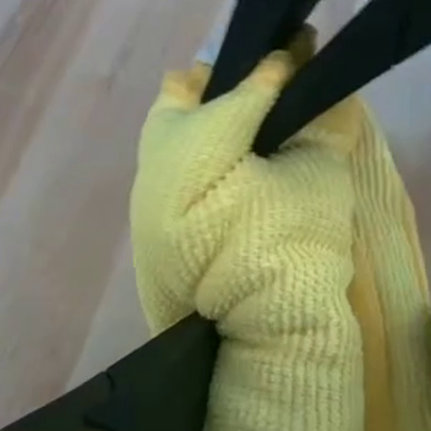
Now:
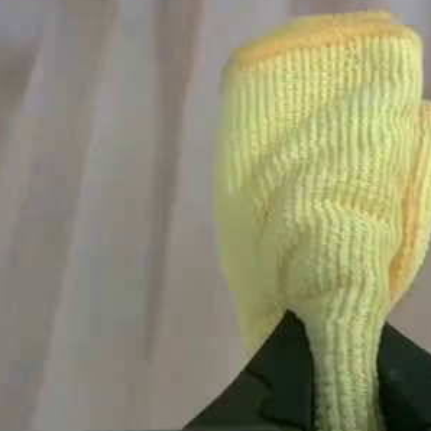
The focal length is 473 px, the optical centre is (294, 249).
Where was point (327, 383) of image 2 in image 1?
moved
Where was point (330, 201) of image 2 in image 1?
moved
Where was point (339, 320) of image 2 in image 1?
moved
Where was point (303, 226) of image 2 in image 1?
moved
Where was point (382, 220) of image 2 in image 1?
moved
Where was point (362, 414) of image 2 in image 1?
moved
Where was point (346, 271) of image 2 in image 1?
moved
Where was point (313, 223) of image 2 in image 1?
moved
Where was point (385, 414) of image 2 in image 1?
on the gripper
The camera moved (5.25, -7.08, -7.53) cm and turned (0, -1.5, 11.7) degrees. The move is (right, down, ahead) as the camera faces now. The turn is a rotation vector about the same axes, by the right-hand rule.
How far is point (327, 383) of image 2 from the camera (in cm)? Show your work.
In image 1: it moved, so can't triangulate
Depth by eye ~ 7.6 cm
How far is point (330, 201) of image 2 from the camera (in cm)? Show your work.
In image 1: it moved, so can't triangulate
Depth by eye ~ 9.7 cm
